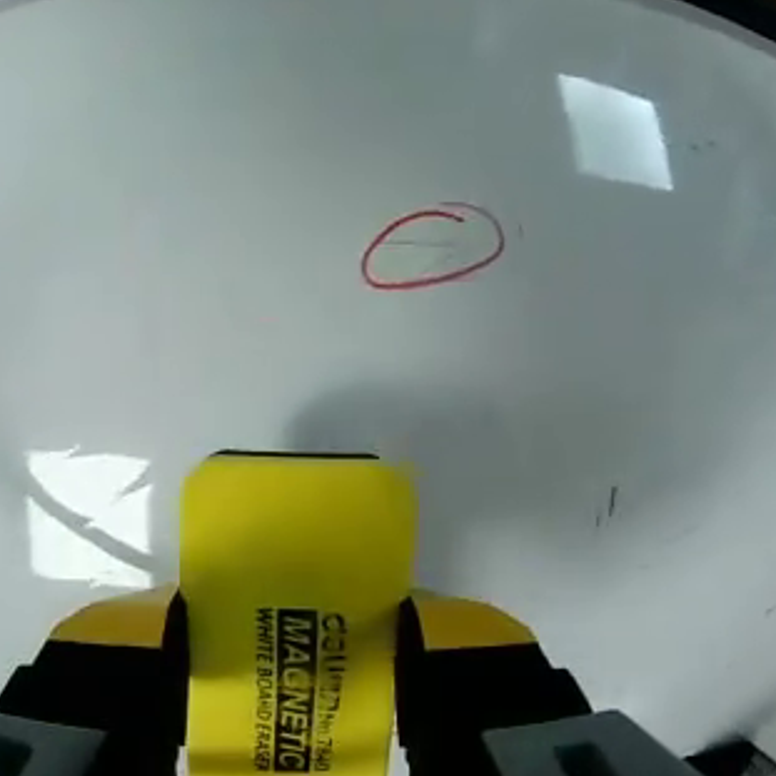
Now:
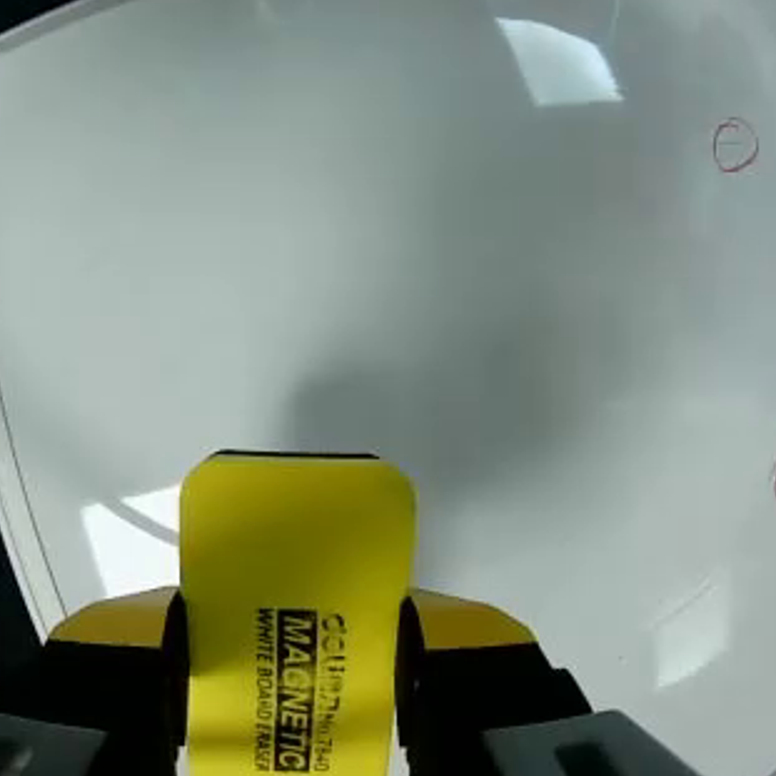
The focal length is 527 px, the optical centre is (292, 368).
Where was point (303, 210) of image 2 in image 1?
out of view
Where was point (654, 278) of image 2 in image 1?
[142, 415]
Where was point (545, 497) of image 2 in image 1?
out of view
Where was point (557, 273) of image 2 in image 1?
[19, 379]
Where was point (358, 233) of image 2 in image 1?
out of view
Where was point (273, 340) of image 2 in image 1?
out of view
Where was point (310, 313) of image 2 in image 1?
out of view
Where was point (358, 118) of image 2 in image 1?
out of view
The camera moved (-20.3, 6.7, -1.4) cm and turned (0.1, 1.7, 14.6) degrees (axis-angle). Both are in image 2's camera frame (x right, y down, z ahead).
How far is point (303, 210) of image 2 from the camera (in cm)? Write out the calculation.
Same point in image 1: out of view, so can't triangulate
Depth ≈ 18.8 cm
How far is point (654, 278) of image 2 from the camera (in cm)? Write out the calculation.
Same point in image 1: (142, 415)
Lens distortion: too large to triangulate
Depth ≈ 18.2 cm
